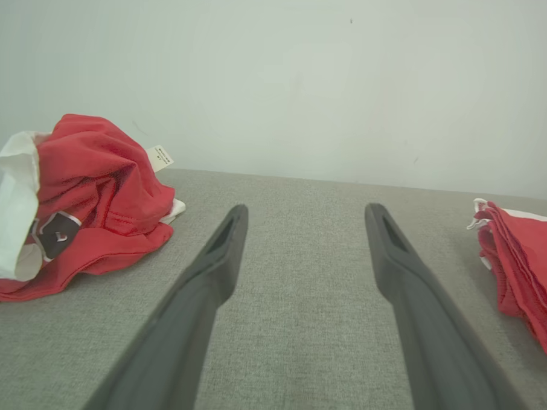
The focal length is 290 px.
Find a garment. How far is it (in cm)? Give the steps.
Location: (83, 202)
Endpoints: (8, 140), (62, 288)
Size in pixels = sqrt((62 - 8)^2 + (288 - 140)^2) = 158 px
True size: about 11.6 cm
Depth = focal length * true size / size in pixels = 290 * 11.6 / 158 = 21.3 cm
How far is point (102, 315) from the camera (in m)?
0.213
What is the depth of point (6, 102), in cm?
54.3
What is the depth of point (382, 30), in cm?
50.8
